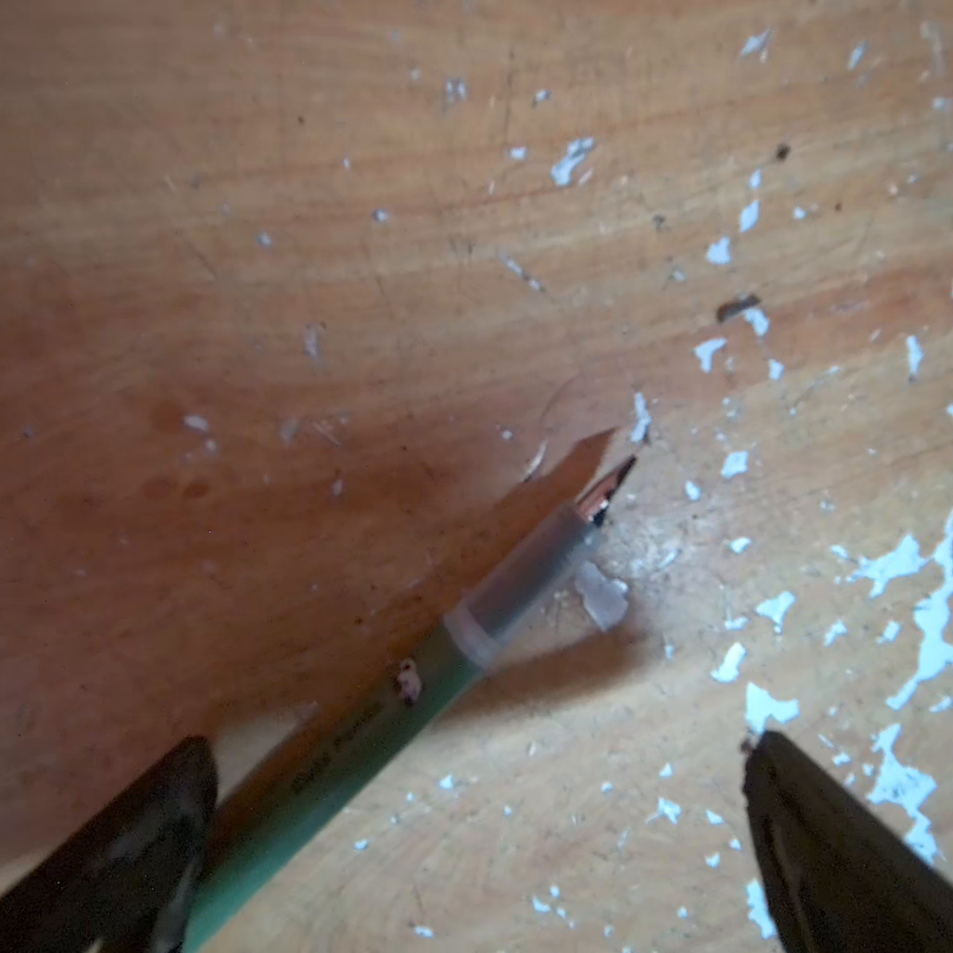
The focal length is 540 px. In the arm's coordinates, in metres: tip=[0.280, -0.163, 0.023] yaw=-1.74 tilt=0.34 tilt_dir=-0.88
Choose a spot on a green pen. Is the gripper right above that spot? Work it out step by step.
Green pen: pixel (464, 643)
Where the gripper would land: (454, 714)
Error right in the picture ≈ 0.000 m
Error up in the picture ≈ 0.020 m
Picture right, in the arm's axes = (cos(yaw), sin(yaw)) = (cos(-1.74), sin(-1.74)) = (-0.168, -0.986)
Picture up, in the arm's axes = (-sin(yaw), cos(yaw)) = (0.986, -0.168)
Move = error right * picture right + error up * picture up = 0.000 * (-0.168, -0.986) + 0.020 * (0.986, -0.168) = (0.020, -0.003) m
Goal = tip + move = (0.280, -0.163) + (0.020, -0.003) = (0.300, -0.166) m
Length of the move = sqrt(0.020^2 + (-0.003)^2) = 0.02022 m
Lined up (within 0.02 m)? 0.02022 >= 0.02, so no
